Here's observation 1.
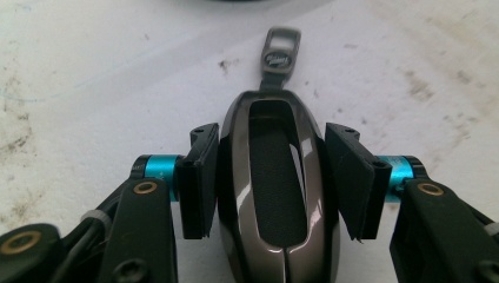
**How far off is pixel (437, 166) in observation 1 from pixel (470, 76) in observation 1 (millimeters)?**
Roughly 72 mm.

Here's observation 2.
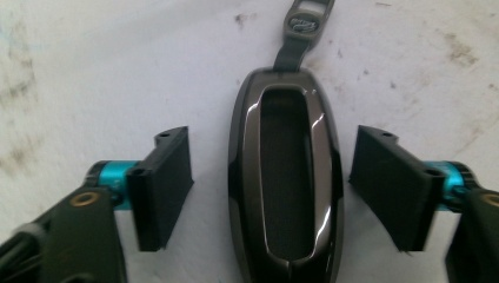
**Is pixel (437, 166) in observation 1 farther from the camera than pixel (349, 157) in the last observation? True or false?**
True.

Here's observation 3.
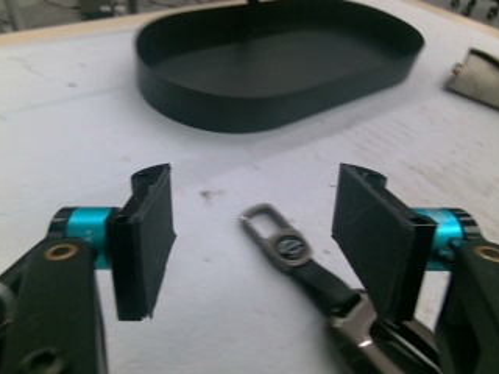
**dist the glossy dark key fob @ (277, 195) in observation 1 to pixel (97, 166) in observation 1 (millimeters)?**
Roughly 93 mm.

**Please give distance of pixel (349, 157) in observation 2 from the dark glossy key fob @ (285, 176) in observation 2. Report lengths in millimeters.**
Roughly 29 mm.

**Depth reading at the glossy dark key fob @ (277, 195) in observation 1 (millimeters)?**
Roughly 87 mm.

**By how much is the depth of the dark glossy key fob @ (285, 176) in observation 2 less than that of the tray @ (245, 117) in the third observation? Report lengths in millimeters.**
151 mm.

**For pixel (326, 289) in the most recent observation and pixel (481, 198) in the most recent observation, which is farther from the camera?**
Pixel (481, 198) in the most recent observation.

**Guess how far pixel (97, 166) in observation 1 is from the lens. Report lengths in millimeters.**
Roughly 126 mm.

